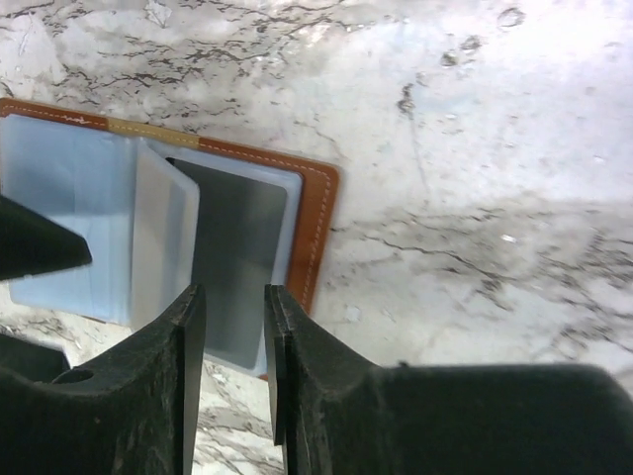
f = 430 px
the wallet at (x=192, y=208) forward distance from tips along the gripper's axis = 39 mm
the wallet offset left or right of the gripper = left: 18 mm
